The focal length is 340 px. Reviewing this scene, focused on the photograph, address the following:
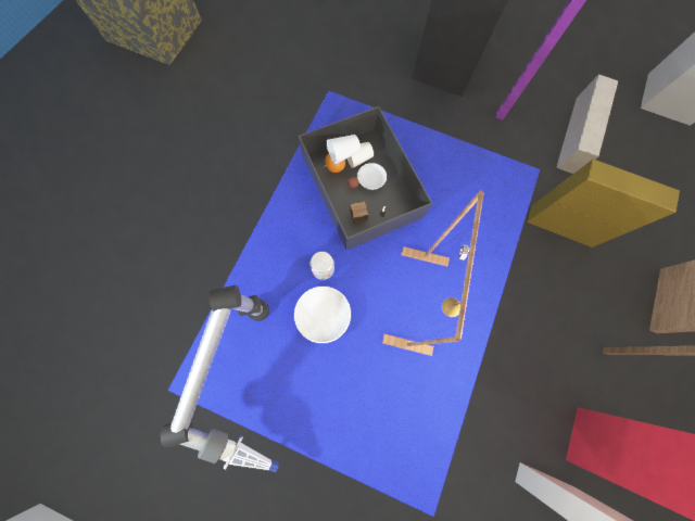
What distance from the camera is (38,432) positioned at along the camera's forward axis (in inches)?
68.92

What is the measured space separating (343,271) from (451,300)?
496 mm

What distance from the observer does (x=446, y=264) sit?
1138mm

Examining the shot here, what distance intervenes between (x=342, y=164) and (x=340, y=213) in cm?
17.0

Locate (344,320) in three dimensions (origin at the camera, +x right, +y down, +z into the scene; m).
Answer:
(-0.009, 0.191, 1.072)

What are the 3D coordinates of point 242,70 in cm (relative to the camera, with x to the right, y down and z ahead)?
(-73.8, -134.3, 238.2)

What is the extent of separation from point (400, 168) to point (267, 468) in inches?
39.83

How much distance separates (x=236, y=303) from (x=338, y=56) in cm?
230.0

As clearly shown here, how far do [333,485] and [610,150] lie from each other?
8.834ft

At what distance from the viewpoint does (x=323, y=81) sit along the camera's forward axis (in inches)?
93.29

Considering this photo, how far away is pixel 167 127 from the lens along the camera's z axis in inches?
88.42

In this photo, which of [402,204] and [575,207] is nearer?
[402,204]

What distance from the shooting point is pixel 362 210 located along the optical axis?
3.732 ft

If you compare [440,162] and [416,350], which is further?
[440,162]

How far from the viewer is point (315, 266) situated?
1041 mm

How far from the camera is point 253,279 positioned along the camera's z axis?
3.681 feet

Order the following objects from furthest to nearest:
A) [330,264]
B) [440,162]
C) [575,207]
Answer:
[575,207] > [440,162] > [330,264]

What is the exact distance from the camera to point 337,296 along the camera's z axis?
1.09m

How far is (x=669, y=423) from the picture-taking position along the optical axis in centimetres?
182.7

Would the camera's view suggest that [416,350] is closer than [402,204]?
Yes

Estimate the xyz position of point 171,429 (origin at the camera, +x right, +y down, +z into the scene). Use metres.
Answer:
(-0.426, 0.407, 0.815)

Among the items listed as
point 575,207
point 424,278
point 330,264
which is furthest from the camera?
point 575,207

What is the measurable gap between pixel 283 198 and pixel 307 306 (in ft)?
1.31
